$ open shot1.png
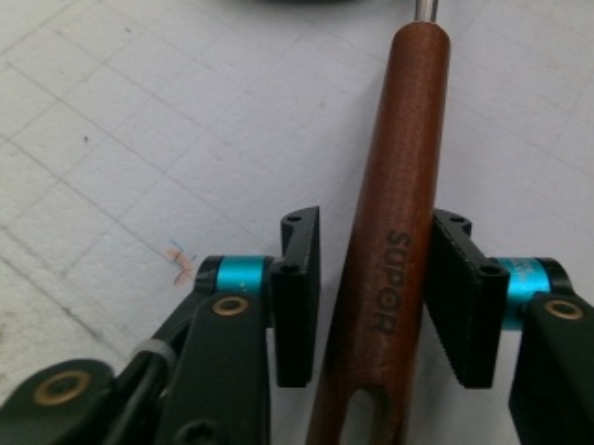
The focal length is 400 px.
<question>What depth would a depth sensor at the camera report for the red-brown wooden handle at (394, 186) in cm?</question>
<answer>8.1</answer>
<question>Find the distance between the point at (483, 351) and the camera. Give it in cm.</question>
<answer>6.9</answer>
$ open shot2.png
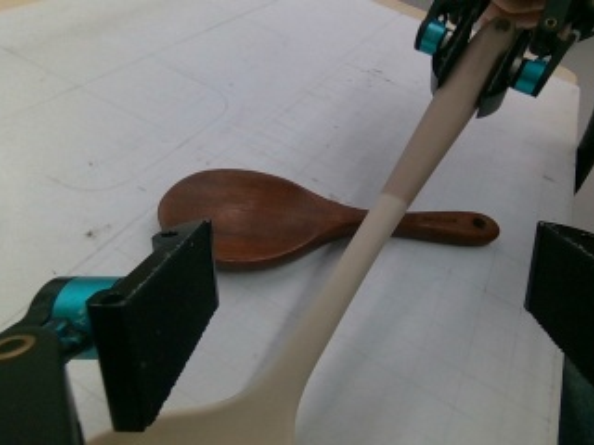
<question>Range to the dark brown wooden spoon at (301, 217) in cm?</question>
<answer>24.1</answer>
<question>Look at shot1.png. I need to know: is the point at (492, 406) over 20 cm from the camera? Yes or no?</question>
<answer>no</answer>
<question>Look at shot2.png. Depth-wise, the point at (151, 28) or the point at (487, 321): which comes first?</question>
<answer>point at (487, 321)</answer>
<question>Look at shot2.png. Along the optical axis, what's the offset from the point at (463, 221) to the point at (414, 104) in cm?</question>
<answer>11.8</answer>
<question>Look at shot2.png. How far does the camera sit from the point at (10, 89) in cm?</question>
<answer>30.2</answer>
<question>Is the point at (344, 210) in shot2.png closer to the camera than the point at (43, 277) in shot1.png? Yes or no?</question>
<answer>no</answer>
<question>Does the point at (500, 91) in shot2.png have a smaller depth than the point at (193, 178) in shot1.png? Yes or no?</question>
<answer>no</answer>
